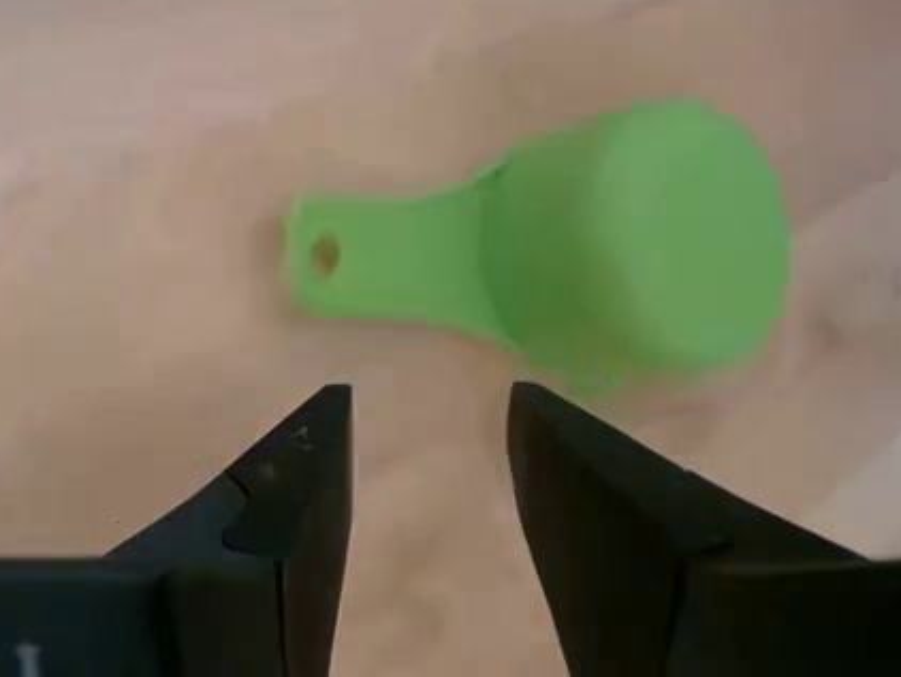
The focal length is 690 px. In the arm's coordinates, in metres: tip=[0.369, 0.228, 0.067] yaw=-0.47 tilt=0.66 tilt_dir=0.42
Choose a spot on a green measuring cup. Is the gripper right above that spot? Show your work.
Green measuring cup: pixel (598, 257)
Going straight down, the gripper lands at: (278, 413)
Offset right in the picture ≈ 0.066 m
Offset up in the picture ≈ 0.037 m
Picture right, in the arm's axes = (cos(yaw), sin(yaw)) = (cos(-0.47), sin(-0.47)) = (0.892, -0.453)
Picture up, in the arm's axes = (-sin(yaw), cos(yaw)) = (0.453, 0.892)
Move = offset right · picture right + offset up · picture up = 0.066 · (0.892, -0.453) + 0.037 · (0.453, 0.892) = (0.076, 0.003) m
Goal = tip + move = (0.369, 0.228) + (0.076, 0.003) = (0.445, 0.231) m
Length of the move = √(0.076² + 0.003²) = 0.076 m
Lined up (within 0.02 m)? 0.076 ≥ 0.02, so no
